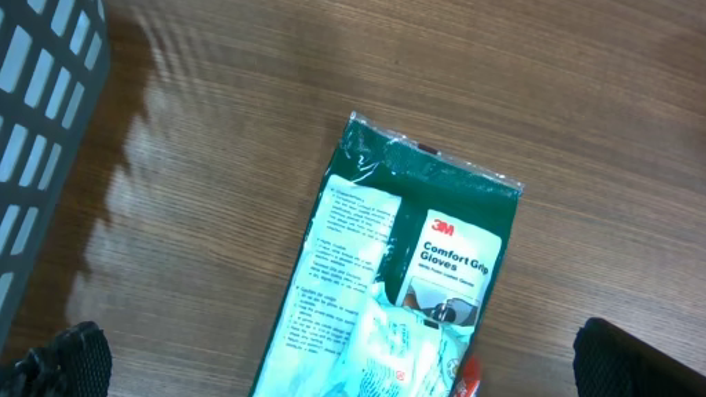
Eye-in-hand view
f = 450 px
spatial distance the surface at 108,316 to the surface at 654,152: 41.7 cm
estimated depth of the surface at 71,108: 24.1 cm
spatial distance the surface at 71,108 to the surface at 166,247: 10.2 cm
camera range to the surface at 654,152: 35.6 cm
